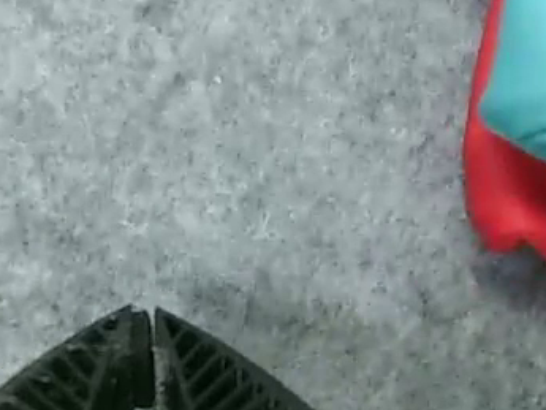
Q: Estimate the distance that separates the spot at (48, 320) and the spot at (16, 323). Measure in inches.
A: 0.2
Q: Estimate the distance that separates the spot at (342, 110) and the spot at (56, 399). Measure in inches.
A: 3.1
Q: Estimate the distance that separates the spot at (347, 170) and the spot at (29, 307). Measure in inches.
A: 2.6
Q: The spot at (56, 399) closer than the spot at (342, 110)? Write 1 for yes and 0 for no.
A: 1
Q: How far from the camera would you say the spot at (209, 0) is? Measure in inches.
A: 5.5
Q: Guess how far the spot at (347, 170) is from the lens. Measure in inches.
A: 5.6
